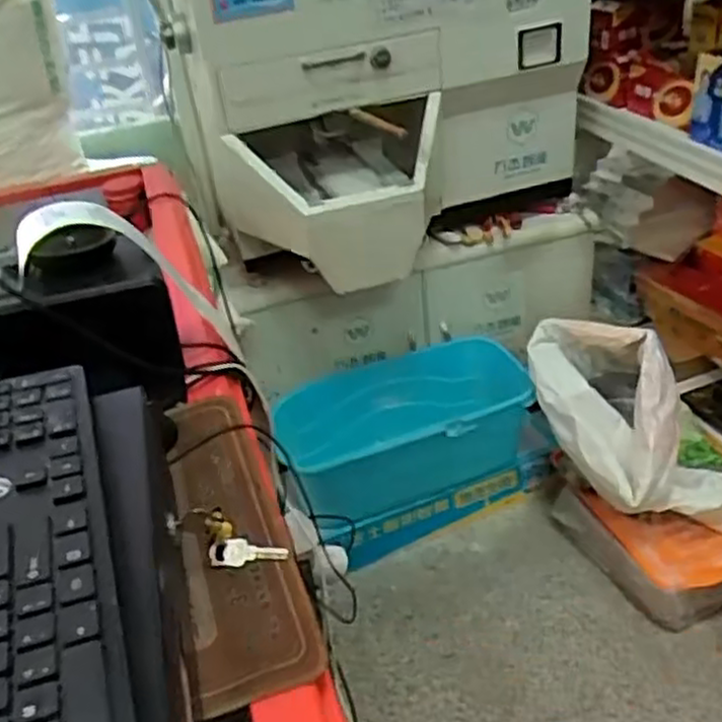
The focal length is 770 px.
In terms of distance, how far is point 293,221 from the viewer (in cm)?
116.4

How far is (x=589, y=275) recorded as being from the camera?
150.8 cm

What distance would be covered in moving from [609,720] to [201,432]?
35.76 inches

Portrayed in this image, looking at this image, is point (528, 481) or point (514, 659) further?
point (528, 481)

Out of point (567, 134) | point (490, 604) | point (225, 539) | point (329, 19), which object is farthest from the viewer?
point (490, 604)

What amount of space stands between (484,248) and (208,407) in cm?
82.5

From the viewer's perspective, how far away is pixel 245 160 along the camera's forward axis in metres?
1.16

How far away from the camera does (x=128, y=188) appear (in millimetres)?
1117

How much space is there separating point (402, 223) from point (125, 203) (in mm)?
412

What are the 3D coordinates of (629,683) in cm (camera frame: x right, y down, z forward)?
(43.7, 52.6, 125.3)

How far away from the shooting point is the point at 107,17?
5.315 ft

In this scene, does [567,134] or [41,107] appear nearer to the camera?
[41,107]

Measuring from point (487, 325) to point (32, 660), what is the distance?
126.4 cm

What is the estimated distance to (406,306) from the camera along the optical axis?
144.2 cm

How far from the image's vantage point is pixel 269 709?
433mm

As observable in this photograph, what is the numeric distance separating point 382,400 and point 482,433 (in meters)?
0.22

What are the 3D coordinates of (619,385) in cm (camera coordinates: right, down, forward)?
(47.1, 4.5, 140.3)

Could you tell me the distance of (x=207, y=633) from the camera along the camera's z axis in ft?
1.57

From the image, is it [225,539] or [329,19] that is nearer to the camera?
[225,539]

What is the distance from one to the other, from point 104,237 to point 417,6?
583 mm

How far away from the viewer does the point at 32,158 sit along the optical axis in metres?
1.10

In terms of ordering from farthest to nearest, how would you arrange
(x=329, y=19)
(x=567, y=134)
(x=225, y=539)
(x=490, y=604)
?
(x=490, y=604) → (x=567, y=134) → (x=329, y=19) → (x=225, y=539)

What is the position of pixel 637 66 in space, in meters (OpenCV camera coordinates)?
(0.417, -0.445, 1.161)
